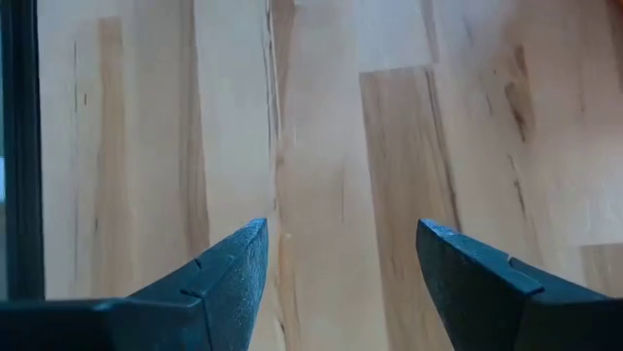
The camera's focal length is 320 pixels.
[INFO] depth to the surface at (412, 273) (cm): 16.2
[INFO] the surface at (25, 148) depth value (cm): 18.0
[INFO] the surface at (169, 208) range from camera (cm): 17.3
[INFO] range the surface at (431, 157) to the surface at (255, 155) (cm): 9.3
